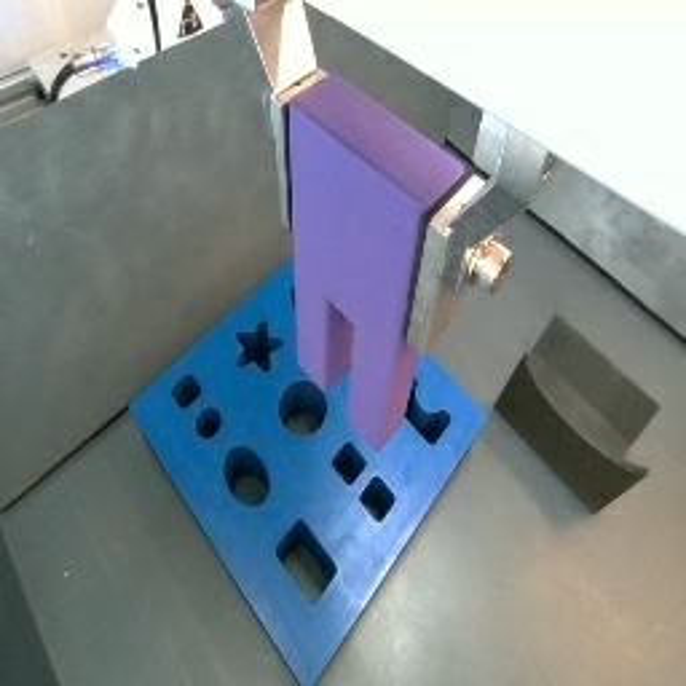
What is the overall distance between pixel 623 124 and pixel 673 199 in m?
0.01

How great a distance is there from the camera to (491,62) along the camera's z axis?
0.238 feet

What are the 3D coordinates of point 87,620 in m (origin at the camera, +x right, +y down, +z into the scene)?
(-0.198, 0.165, 0.332)

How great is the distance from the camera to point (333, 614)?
0.988 ft

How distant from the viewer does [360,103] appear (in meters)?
0.13

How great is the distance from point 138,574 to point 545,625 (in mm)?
345

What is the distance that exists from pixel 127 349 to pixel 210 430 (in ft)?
0.35

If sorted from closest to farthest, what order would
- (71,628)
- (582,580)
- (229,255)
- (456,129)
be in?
(71,628) → (582,580) → (229,255) → (456,129)

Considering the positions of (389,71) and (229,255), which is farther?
(389,71)

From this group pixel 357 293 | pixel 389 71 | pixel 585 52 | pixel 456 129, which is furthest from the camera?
pixel 456 129

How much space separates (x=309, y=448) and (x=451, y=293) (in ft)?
0.82

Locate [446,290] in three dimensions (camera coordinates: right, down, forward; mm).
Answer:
(32, -12, 122)

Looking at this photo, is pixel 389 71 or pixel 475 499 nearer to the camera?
pixel 475 499

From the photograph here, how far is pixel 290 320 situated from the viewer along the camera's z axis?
1.357 feet

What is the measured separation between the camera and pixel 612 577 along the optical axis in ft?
1.22

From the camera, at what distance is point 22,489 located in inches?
14.48

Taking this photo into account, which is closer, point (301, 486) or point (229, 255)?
point (301, 486)

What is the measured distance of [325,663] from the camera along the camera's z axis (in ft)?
0.94

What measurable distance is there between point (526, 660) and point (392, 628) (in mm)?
111

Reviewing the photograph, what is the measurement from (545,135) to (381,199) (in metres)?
0.05

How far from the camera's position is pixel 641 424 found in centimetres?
42.2

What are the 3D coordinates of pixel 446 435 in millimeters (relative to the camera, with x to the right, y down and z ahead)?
(98, 59, 369)

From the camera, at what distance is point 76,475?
0.38m
